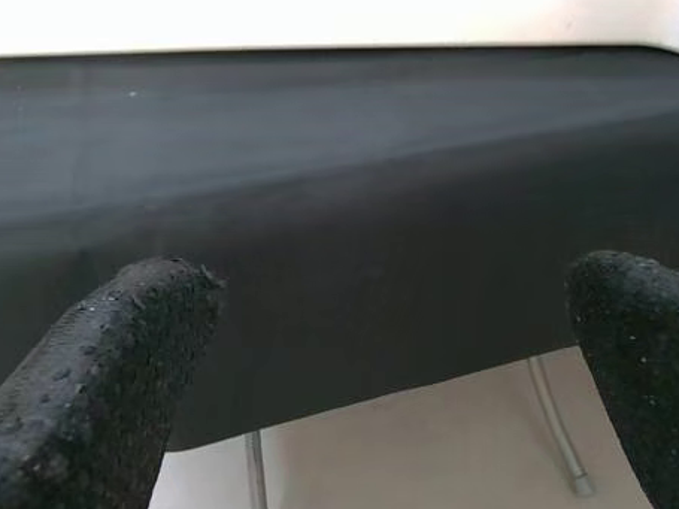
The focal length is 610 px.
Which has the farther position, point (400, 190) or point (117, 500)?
point (400, 190)

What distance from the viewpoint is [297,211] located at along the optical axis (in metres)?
0.221

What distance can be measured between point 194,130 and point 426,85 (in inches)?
4.03

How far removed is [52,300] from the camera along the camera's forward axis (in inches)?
8.34

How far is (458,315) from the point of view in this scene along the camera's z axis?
0.858 feet

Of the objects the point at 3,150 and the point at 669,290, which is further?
the point at 3,150

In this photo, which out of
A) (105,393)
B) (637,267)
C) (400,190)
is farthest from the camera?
(400,190)

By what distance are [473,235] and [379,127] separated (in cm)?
5.7

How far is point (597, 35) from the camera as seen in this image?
0.277m

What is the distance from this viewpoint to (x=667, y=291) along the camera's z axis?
8.0 centimetres

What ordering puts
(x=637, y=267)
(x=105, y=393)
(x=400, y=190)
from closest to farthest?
(x=105, y=393) → (x=637, y=267) → (x=400, y=190)

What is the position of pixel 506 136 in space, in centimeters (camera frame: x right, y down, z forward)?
(6.6, -4.6, 23.6)

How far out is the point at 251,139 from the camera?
0.776ft

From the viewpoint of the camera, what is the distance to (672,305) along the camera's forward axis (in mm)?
77

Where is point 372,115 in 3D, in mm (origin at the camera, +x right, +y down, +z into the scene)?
(14, -57, 248)

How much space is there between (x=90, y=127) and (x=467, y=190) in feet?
0.502

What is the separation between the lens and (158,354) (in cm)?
7.9

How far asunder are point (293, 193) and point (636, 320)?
0.499ft

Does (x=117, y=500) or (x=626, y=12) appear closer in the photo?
(x=117, y=500)

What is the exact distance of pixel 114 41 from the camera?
0.912 feet

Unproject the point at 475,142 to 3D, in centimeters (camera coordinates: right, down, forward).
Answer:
(5.3, -4.4, 23.4)

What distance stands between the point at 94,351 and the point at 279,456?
2.671ft

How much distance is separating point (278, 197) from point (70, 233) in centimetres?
7.2
